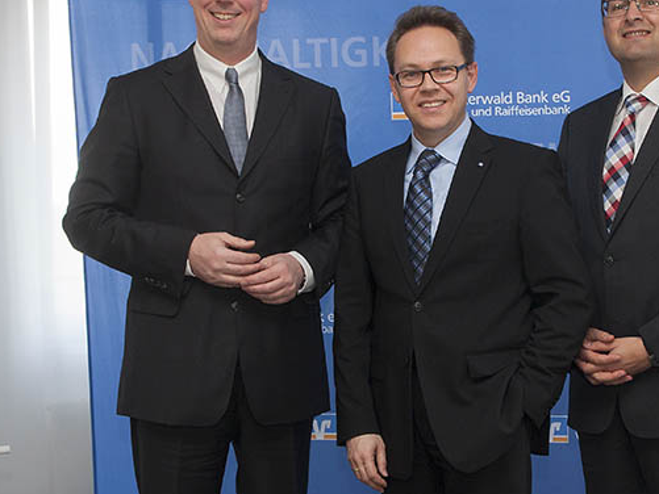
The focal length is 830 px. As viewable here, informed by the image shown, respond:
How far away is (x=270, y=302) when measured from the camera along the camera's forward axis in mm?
1896

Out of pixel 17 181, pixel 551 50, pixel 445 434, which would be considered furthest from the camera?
pixel 17 181

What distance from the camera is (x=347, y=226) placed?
1.94m

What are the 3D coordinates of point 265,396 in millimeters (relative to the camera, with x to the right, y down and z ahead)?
(-147, 343, 1937)

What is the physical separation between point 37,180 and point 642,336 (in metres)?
3.26

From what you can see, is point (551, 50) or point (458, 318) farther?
point (551, 50)

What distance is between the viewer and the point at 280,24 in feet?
9.61

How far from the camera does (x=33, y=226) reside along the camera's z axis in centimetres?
417

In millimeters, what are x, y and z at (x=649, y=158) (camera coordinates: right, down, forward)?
(710, -197, 1790)

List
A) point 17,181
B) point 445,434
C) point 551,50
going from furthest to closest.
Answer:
point 17,181, point 551,50, point 445,434

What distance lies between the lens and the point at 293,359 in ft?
6.49

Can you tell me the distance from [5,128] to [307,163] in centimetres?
263

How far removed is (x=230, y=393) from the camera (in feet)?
6.34

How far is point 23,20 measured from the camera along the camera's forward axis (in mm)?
4120

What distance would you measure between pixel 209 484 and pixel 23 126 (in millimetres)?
2706

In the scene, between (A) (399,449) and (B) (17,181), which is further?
(B) (17,181)

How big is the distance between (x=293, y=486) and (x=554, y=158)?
0.98 meters

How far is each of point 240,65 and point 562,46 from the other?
1330 mm

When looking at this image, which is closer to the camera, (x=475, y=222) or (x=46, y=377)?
(x=475, y=222)

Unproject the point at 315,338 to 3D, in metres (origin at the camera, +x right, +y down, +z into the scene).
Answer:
(-0.03, 0.22, 2.05)

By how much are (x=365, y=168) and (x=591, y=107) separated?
1.93 feet

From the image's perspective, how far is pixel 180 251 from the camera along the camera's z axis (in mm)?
1858

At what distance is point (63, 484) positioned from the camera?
4235 mm
